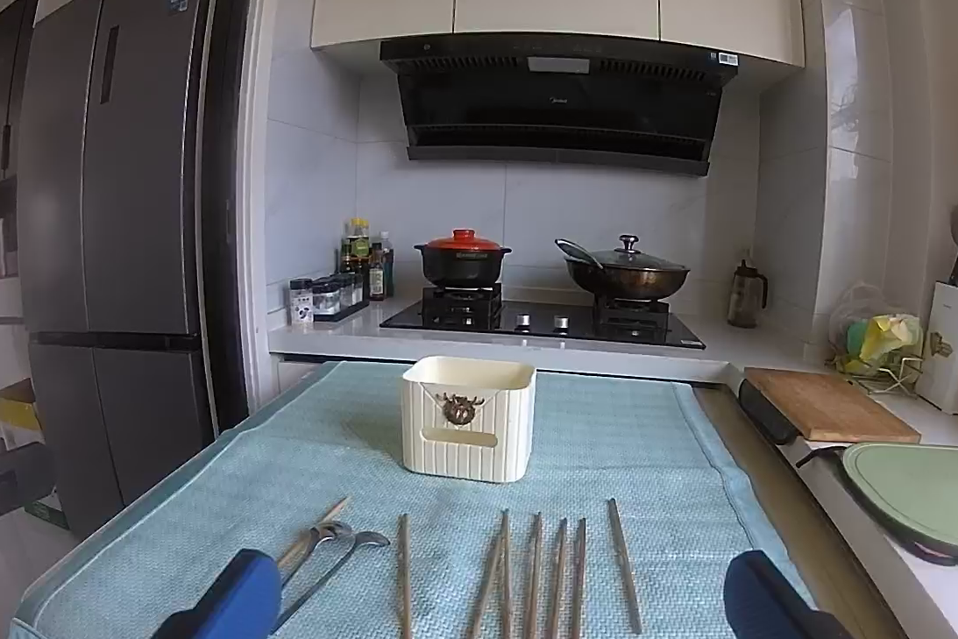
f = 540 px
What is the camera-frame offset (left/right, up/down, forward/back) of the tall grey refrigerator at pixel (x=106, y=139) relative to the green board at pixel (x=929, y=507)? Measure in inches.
Left by 60.1 inches / up by 31.4 inches / forward by 22.3 inches.
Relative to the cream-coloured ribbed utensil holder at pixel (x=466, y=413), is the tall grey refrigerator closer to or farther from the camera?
Farther.
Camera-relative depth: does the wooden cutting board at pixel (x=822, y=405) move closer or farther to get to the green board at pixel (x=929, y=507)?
Closer.
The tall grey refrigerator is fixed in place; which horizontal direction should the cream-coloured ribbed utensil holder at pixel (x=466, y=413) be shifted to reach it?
Left.
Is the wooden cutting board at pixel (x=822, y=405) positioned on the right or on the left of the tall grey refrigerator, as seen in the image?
Right.
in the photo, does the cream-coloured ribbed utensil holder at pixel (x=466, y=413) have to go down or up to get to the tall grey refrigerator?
Up.
